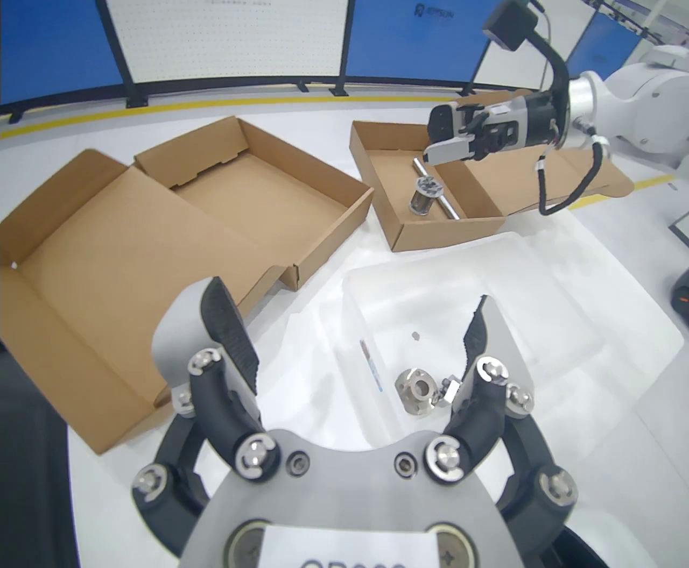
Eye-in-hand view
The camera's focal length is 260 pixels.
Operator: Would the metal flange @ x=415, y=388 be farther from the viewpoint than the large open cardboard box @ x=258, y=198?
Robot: No.
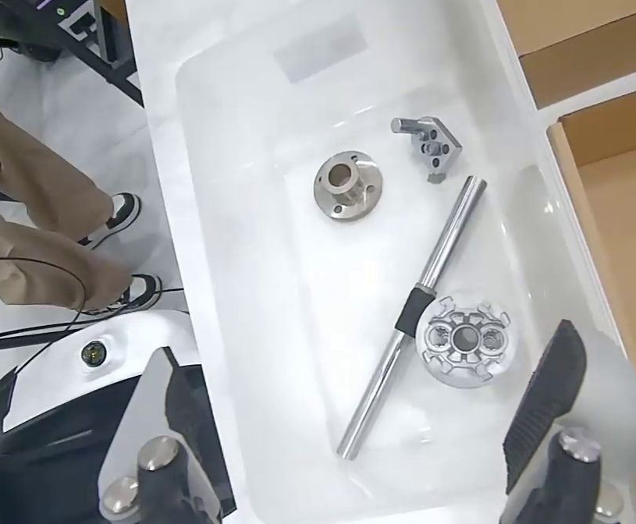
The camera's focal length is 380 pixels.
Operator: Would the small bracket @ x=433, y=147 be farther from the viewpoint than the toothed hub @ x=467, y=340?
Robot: Yes.
